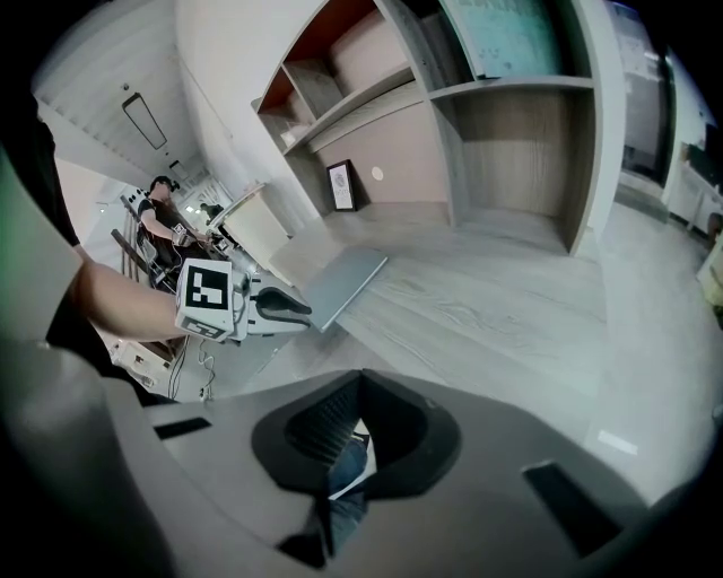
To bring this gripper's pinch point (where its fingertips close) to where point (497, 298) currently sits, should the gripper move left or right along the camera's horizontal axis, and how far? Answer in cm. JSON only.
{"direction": "right", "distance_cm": 21.3}

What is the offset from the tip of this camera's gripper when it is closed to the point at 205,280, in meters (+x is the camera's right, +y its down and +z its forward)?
(-0.181, -0.061, 0.056)

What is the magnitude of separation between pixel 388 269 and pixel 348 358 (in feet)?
2.365

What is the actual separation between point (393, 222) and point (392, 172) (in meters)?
0.185

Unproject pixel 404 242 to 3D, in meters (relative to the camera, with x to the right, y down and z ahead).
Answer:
(0.104, -0.108, 0.398)

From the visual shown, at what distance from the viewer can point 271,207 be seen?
1644mm

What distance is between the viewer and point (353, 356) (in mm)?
910

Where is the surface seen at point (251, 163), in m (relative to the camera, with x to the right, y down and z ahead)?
(-0.958, -1.074, 1.129)

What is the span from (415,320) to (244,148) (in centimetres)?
173.9

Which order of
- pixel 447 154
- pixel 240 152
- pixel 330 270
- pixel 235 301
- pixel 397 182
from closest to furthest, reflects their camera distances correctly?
1. pixel 235 301
2. pixel 447 154
3. pixel 330 270
4. pixel 397 182
5. pixel 240 152

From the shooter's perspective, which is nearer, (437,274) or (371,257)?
(437,274)

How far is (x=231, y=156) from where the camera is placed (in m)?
1.300

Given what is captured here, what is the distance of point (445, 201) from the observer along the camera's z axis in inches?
17.60

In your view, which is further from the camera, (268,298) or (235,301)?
(268,298)

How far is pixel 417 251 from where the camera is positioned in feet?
1.183

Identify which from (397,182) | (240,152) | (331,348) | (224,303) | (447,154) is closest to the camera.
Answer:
(224,303)

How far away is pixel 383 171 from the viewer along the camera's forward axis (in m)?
0.508

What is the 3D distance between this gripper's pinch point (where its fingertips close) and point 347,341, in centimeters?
96.4

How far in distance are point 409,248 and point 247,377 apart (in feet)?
3.986

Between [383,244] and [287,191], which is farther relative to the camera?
[287,191]

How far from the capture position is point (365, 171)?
0.554 m

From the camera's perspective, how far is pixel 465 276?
0.269 metres

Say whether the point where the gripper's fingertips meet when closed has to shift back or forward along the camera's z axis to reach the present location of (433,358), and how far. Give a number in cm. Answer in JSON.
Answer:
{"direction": "forward", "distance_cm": 10.4}

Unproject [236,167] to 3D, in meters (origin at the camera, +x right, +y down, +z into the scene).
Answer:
(-1.436, -1.370, 1.452)

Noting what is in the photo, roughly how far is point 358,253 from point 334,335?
75.2cm

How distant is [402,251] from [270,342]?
1078mm

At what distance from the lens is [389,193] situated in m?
0.571
